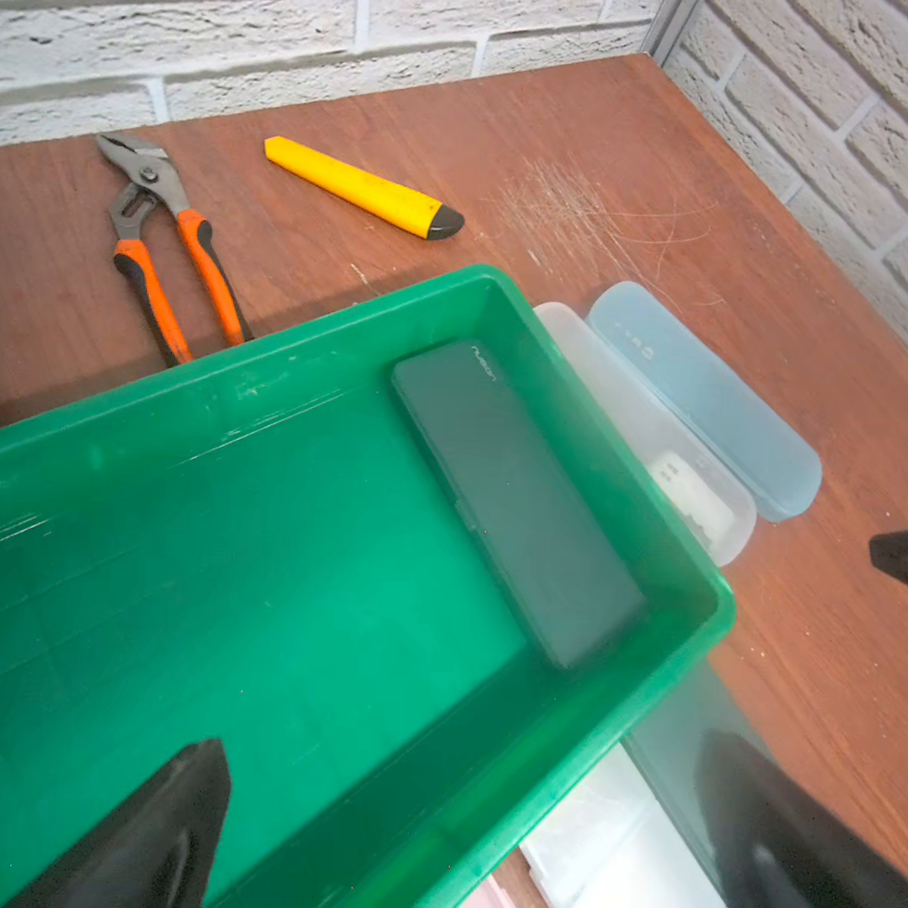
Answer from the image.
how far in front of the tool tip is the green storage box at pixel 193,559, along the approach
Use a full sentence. Measured along the approach axis, the fingertips are short of the green storage box by 15.2cm.
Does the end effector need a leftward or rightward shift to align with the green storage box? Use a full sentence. To bring the tool in line with the green storage box, nudge it left.
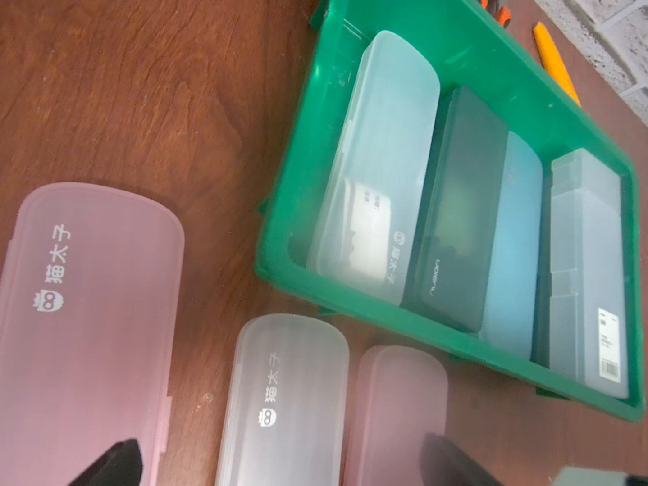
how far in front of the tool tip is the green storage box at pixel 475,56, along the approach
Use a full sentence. Measured along the approach axis, the fingertips are short of the green storage box at pixel 475,56 by 24.2cm.
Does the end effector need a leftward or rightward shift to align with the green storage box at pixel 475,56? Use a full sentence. To bring the tool in line with the green storage box at pixel 475,56, nudge it right.
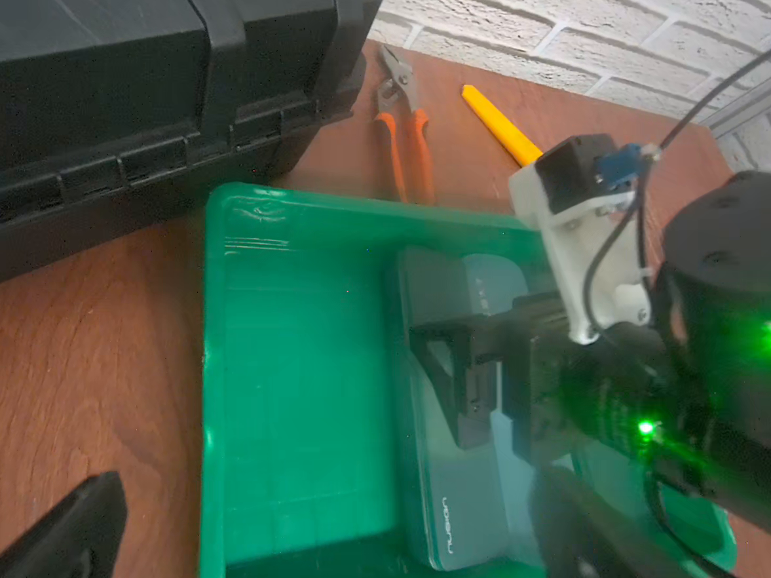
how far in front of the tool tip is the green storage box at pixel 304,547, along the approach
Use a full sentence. Measured along the approach axis, the fingertips are short of the green storage box by 9.3cm.
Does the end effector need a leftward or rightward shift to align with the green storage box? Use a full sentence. To bring the tool in line with the green storage box, nudge it left.
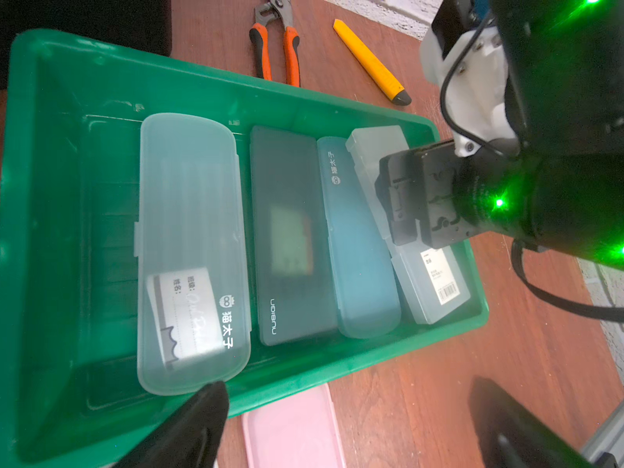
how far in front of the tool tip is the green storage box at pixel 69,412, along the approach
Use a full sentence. Measured along the approach axis, the fingertips are short of the green storage box by 3.7cm.
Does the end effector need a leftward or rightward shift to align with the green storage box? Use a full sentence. To bring the tool in line with the green storage box, nudge it left.
